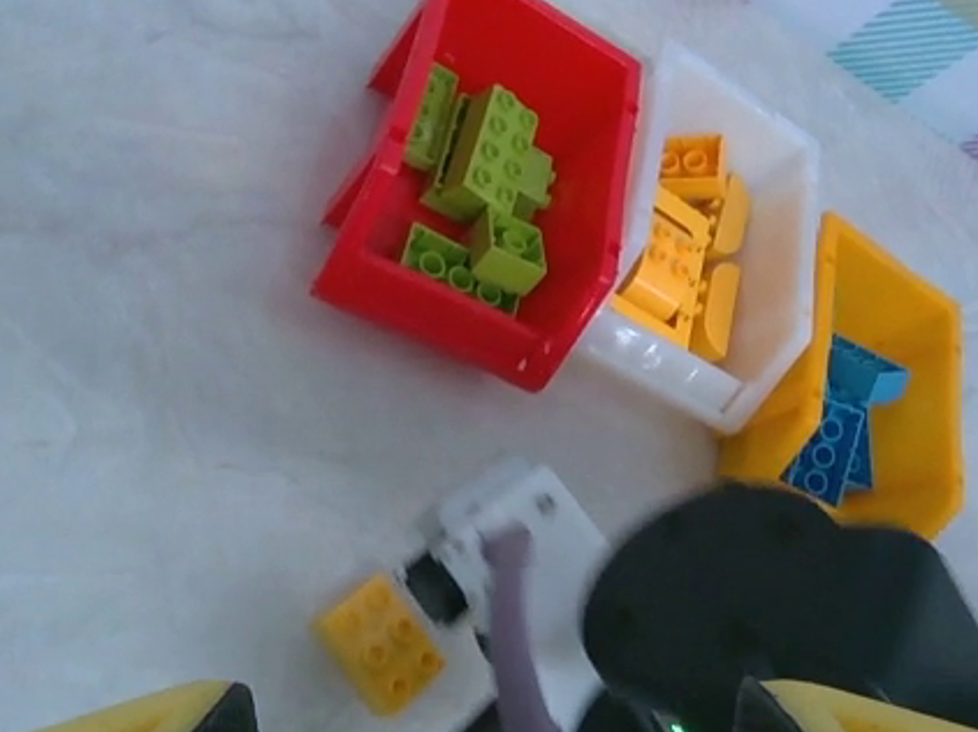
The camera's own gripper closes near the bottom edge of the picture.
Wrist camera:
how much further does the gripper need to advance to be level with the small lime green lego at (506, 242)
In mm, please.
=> 351
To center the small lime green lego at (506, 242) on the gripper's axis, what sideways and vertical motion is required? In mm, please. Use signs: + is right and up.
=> 8, -56
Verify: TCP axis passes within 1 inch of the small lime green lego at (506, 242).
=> nope
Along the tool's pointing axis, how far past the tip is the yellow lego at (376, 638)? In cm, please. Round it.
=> 22
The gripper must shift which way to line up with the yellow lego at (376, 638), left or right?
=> left
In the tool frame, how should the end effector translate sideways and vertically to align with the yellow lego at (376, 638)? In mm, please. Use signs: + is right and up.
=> -46, -180
